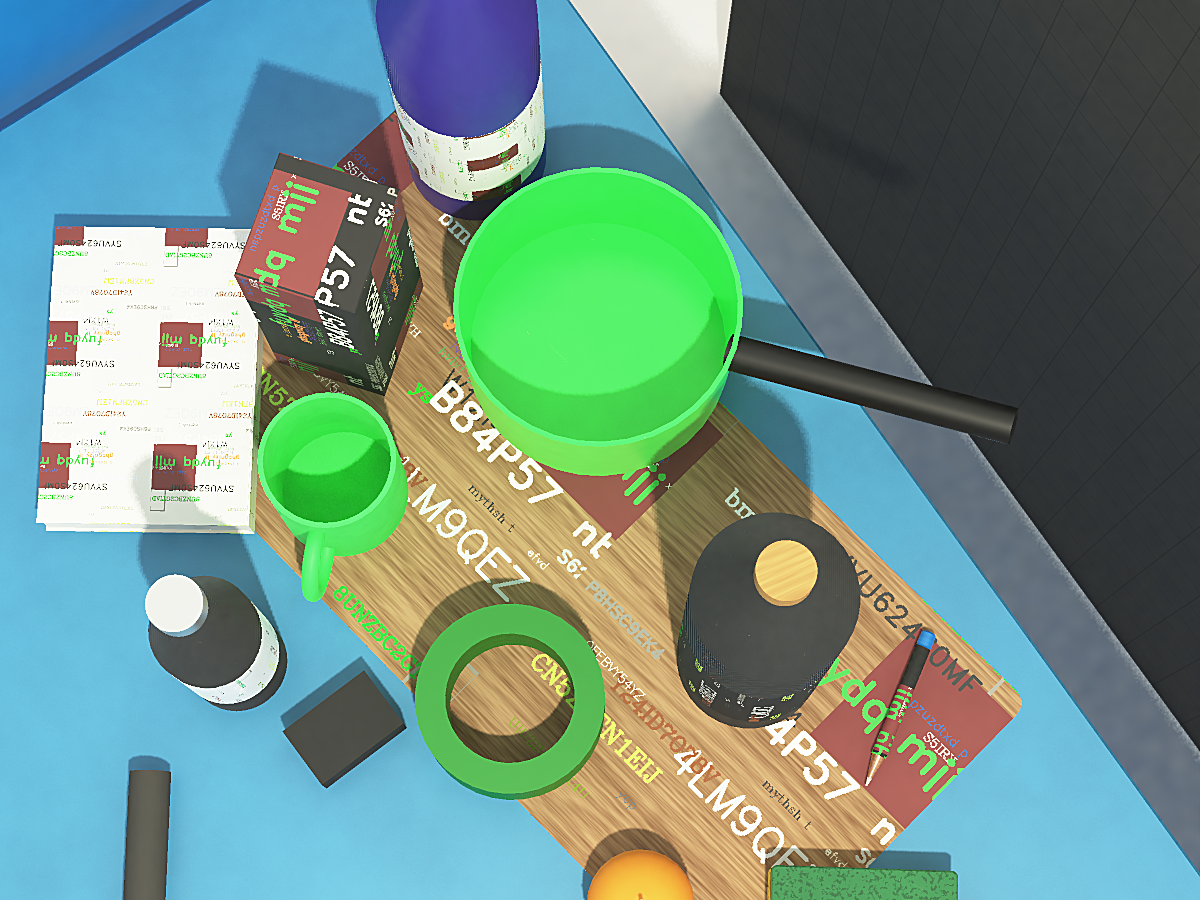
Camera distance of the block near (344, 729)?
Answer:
Depth: 4.8 ft.
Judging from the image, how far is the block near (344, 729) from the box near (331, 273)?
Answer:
About 0.9 ft, straight-line.
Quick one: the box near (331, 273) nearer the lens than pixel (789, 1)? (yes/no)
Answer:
yes
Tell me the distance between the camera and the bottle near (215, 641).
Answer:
Somewhere near 4.4 ft.
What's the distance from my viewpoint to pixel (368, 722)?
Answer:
Roughly 4.8 ft from the viewpoint.
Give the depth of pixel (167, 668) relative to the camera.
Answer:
Its depth is about 4.5 ft.
